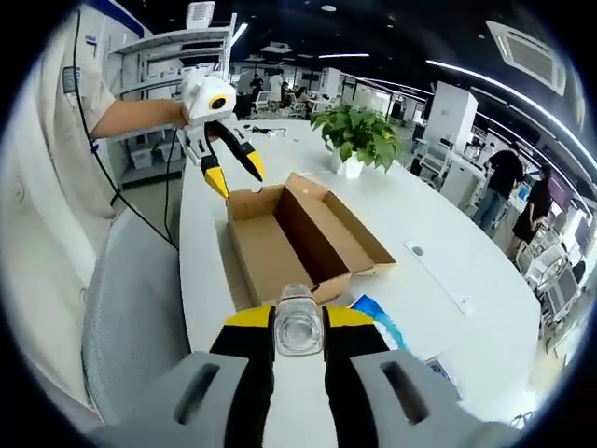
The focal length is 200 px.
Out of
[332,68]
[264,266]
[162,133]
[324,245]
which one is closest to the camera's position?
[324,245]

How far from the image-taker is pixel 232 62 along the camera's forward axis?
4662 millimetres

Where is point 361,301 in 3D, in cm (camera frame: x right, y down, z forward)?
(11.3, 14.5, 32.3)

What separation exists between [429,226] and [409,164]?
334.4 cm

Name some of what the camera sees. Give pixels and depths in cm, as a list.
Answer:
- box [270, 252]: 43.0 cm
- potted plant [359, 135]: 65.0 cm
- blue pack [379, 318]: 29.4 cm
- bottle [298, 331]: 9.6 cm

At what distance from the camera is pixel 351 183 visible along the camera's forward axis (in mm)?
766

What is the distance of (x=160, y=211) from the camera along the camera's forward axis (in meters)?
1.628

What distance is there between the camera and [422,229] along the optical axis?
1.926 ft

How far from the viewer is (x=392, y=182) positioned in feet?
2.804

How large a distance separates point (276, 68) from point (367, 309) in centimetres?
723.2

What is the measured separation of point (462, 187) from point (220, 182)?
3.152 meters

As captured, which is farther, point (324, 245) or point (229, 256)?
point (229, 256)

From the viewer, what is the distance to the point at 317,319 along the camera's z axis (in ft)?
0.327

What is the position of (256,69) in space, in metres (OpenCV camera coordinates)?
(-1.409, -5.096, 5.079)

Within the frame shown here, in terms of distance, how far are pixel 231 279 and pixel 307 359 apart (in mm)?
208

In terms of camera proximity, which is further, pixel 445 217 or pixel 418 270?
pixel 445 217

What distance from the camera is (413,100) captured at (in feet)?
14.643

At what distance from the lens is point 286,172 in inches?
30.14
